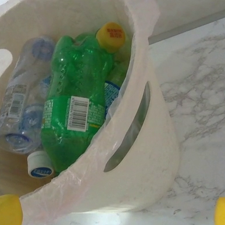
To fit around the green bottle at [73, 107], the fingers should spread 56 millimetres.
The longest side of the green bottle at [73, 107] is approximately 149 millimetres.
